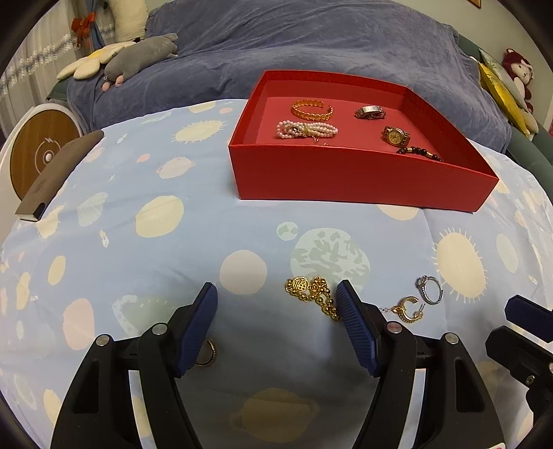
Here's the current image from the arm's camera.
- If I'm looking through this camera, how far away is the surface at [437, 209]?
(A) 3.6 inches
(B) 17.8 inches
(C) 6.1 inches
(D) 10.5 inches
- (C) 6.1 inches
- What is the true 3D distance from the surface at [192, 62] to the surface at [437, 209]?
(A) 35.4 inches
(B) 24.1 inches
(C) 16.5 inches
- (A) 35.4 inches
- Estimate the distance that separates the surface at [174, 369] and the surface at [137, 233].
(A) 2.9 inches
(B) 8.2 inches
(C) 4.8 inches
(D) 1.7 inches
- (C) 4.8 inches
- What's the range from the camera to the surface at [137, 233]?
(A) 8.1 inches
(B) 5.7 inches
(C) 3.9 inches
- (B) 5.7 inches
- Can you tell how far the surface at [451, 274] is from the camera?
(A) 4.7 inches
(B) 3.3 inches
(C) 6.8 inches
- (A) 4.7 inches
- Find out if the surface at [192, 62] is farther than 10 inches from the camera
(A) No
(B) Yes
- (B) Yes
- Which is the more faraway one, the surface at [174, 369] or the surface at [109, 211]?
(A) the surface at [109, 211]
(B) the surface at [174, 369]
- (A) the surface at [109, 211]
- Can you measure the surface at [451, 274] to the surface at [371, 182]?
(A) 6.0 inches
(B) 9.6 inches
(C) 3.8 inches
(D) 15.4 inches
- (C) 3.8 inches
